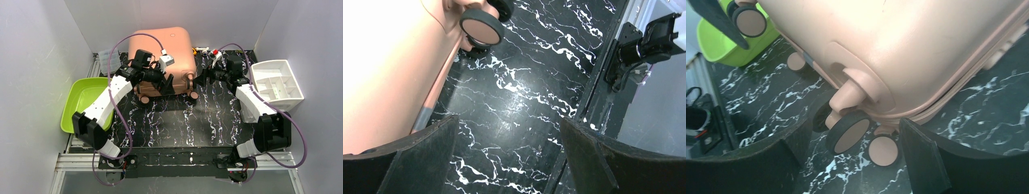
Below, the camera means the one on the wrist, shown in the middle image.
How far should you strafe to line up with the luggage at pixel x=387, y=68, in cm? Around 9.7 cm left.
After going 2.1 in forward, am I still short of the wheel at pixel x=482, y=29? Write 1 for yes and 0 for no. 1
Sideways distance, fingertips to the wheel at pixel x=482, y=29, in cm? For the wheel at pixel x=482, y=29: 3.1 cm left.
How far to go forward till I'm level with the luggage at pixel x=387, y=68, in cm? 2.5 cm or so.
